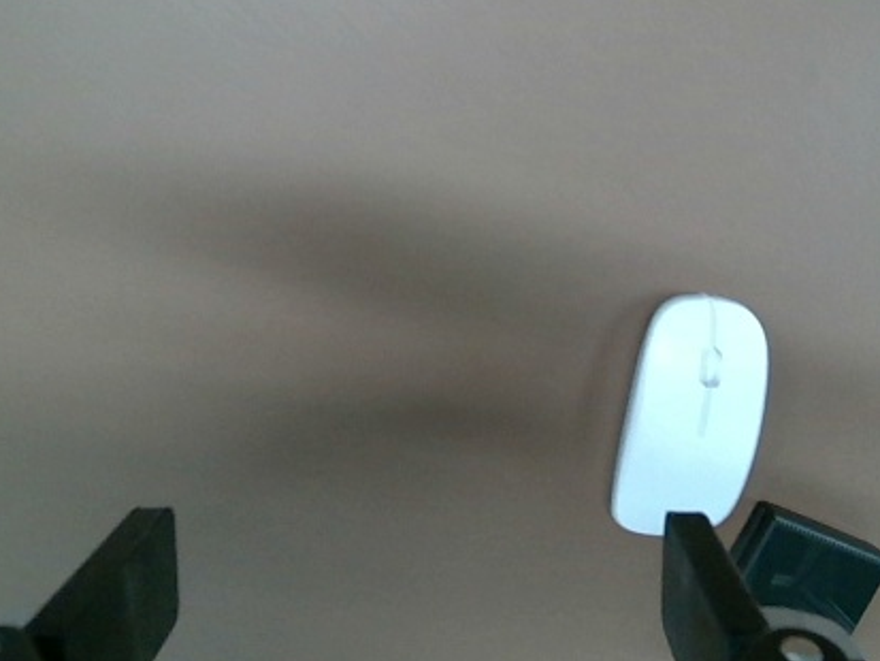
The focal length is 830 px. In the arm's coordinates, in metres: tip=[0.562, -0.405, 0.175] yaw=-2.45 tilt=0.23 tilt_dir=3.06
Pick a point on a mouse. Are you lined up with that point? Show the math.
Mouse: pixel (702, 378)
Spot straight below the gripper: (374, 263)
Offset right in the image ≈ 0.136 m
Offset up in the image ≈ -0.054 m
Image right, in the arm's axes = (cos(yaw), sin(yaw)) = (cos(-2.45), sin(-2.45)) = (-0.770, -0.638)
Image up, in the arm's axes = (-sin(yaw), cos(yaw)) = (0.638, -0.770)
Move = offset right × image right + offset up × image up = 0.136 × (-0.770, -0.638) + (-0.054) × (0.638, -0.770) = (-0.139, -0.045) m
Goal = tip + move = (0.562, -0.405) + (-0.139, -0.045) = (0.423, -0.450) m
Length of the move = √((-0.139)² + (-0.045)²) = 0.146 m
Lined up (within 0.02 m)? 0.146 ≥ 0.02, so no
